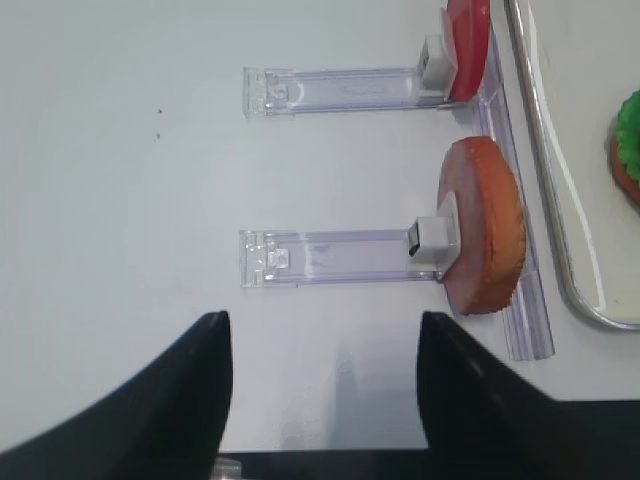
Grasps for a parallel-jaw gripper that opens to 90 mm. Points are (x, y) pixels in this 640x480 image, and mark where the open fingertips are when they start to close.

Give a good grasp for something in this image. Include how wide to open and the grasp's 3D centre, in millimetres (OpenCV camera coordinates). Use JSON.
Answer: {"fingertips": [[429, 288], [556, 256]], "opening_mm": 65, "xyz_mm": [85, 27, 242]}

